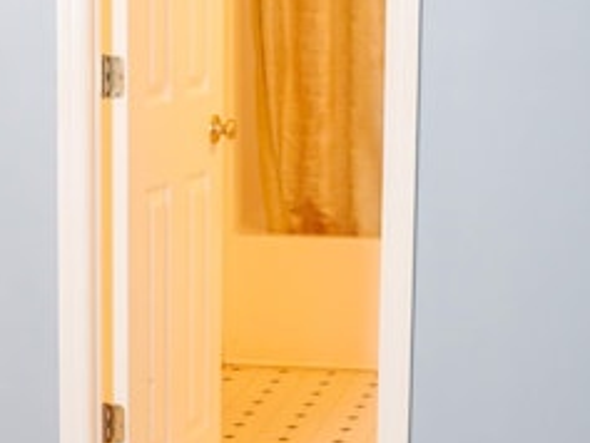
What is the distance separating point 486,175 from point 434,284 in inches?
9.4

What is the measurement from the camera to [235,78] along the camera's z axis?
660cm

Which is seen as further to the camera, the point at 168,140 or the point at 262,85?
the point at 262,85

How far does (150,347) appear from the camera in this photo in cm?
440

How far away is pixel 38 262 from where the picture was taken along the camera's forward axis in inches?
163

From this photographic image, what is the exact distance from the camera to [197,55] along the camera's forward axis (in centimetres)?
463

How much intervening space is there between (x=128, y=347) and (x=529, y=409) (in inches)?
33.4

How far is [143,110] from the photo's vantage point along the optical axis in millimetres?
4291

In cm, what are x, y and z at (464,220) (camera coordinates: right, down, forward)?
(33, 0, 402)

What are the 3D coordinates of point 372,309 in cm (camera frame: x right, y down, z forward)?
(24, 28, 649)

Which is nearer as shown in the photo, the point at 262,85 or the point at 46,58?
the point at 46,58

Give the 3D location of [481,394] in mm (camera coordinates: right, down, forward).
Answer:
(370, 343, 4058)

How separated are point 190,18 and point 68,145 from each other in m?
0.59

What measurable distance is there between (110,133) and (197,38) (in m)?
0.49

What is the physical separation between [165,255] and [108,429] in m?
0.41

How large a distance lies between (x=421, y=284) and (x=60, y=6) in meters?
0.91

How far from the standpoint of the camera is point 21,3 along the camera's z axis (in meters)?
4.10

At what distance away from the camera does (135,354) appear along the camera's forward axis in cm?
431

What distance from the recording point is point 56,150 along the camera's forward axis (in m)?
4.11

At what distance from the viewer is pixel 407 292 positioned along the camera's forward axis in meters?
4.04
